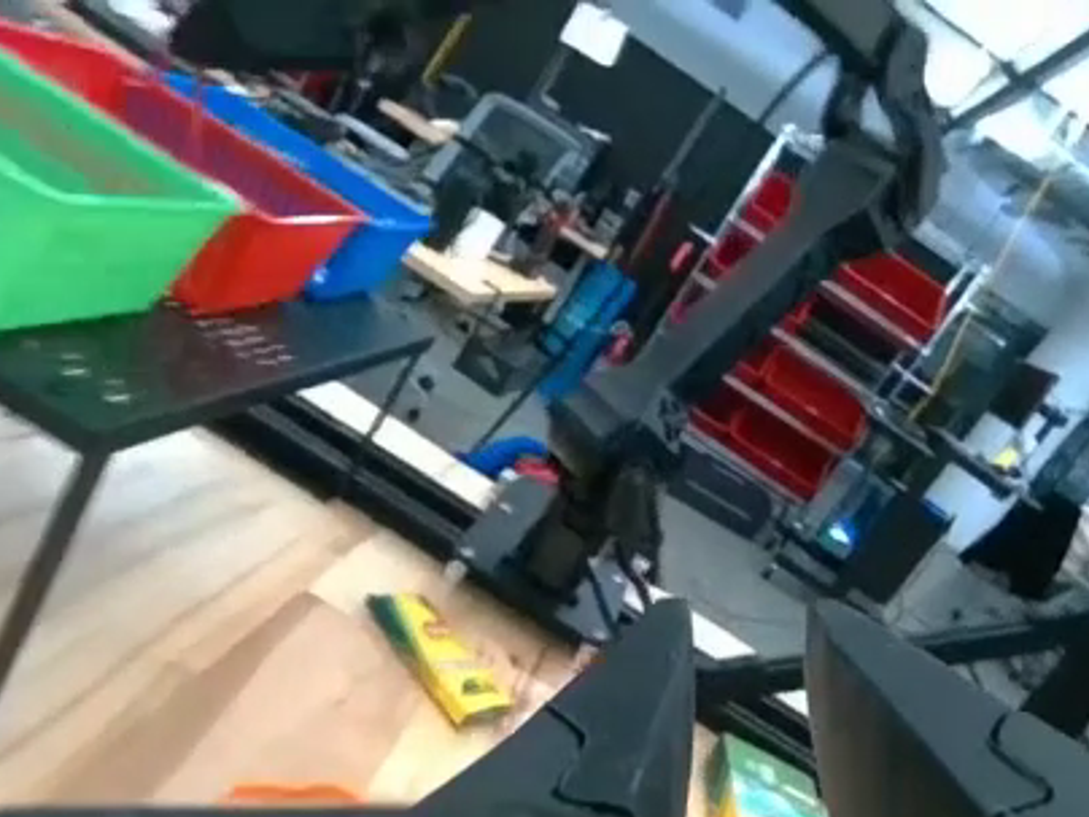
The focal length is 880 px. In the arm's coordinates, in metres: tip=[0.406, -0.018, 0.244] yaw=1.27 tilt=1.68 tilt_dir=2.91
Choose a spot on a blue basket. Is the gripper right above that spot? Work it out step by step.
Blue basket: pixel (362, 265)
Spot straight below the gripper: below the image
Gap right in the image ~ -0.191 m
Gap up in the image ~ 0.400 m
Image right, in the arm's axes = (cos(yaw), sin(yaw)) = (cos(1.27), sin(1.27)) = (0.296, 0.955)
Image up, in the arm's axes = (-sin(yaw), cos(yaw)) = (-0.955, 0.296)
Move = gap right * image right + gap up * image up = -0.191 * (0.296, 0.955) + 0.400 * (-0.955, 0.296) = (-0.439, -0.064) m
New position = tip + move = (0.406, -0.018) + (-0.439, -0.064) = (-0.033, -0.082) m
Distance to move = sqrt((-0.439)**2 + (-0.064)**2) = 0.444 m
Lined up (within 0.02 m)? 0.444 >= 0.02, so no
